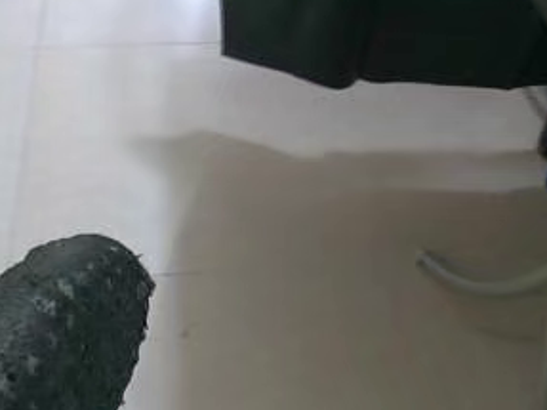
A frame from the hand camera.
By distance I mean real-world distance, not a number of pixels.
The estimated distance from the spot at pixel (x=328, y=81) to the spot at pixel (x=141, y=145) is 414 millimetres.
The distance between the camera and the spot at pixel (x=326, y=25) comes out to 810 millimetres.
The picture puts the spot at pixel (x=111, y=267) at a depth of 92 millimetres.
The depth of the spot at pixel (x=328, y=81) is 854 millimetres.
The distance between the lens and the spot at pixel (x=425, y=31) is 812 millimetres.
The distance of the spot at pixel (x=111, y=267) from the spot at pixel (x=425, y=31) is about 766 millimetres.
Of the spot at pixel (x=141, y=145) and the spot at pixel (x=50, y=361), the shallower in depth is the spot at pixel (x=50, y=361).
